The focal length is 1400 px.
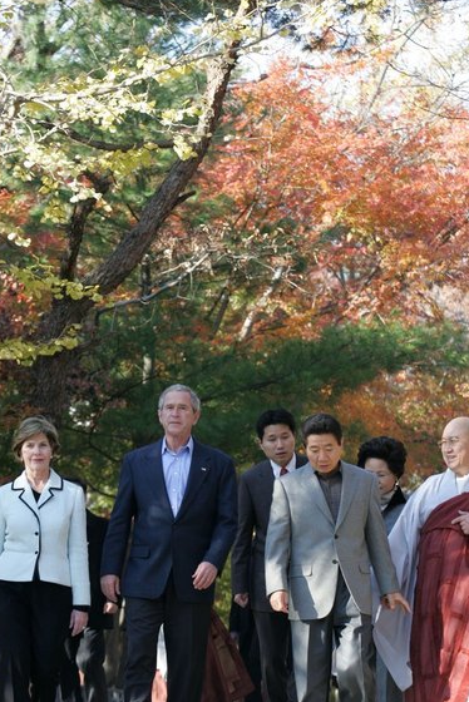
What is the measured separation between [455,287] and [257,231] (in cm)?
578

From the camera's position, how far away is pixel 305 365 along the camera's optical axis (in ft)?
57.0

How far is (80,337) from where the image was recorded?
15095 millimetres

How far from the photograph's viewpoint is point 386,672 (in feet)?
25.4

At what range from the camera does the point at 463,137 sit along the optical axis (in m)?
21.0

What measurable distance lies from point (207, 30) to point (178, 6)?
229cm

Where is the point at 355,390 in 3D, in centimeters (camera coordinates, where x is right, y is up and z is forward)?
(165, -54, 1906)

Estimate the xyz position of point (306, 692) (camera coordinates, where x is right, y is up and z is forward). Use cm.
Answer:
(35, -164, 676)

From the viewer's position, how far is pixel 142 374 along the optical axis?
18.0 m

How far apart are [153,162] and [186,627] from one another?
34.3ft

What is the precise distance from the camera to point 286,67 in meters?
20.4

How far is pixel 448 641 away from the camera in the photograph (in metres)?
7.10

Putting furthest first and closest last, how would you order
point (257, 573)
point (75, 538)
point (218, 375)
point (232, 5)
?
point (218, 375) > point (232, 5) > point (257, 573) > point (75, 538)

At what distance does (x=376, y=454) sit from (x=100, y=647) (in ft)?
9.53

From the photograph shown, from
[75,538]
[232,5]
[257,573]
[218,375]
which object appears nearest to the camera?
[75,538]

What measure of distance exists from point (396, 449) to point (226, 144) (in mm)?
10679

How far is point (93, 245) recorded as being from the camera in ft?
59.4

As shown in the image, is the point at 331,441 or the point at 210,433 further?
the point at 210,433

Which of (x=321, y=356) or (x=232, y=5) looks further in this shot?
(x=321, y=356)

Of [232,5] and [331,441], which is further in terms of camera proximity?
[232,5]

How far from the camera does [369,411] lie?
1967 centimetres

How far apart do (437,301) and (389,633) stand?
1768cm

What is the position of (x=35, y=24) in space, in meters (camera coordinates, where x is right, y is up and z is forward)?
(-2.31, 3.79, 16.12)
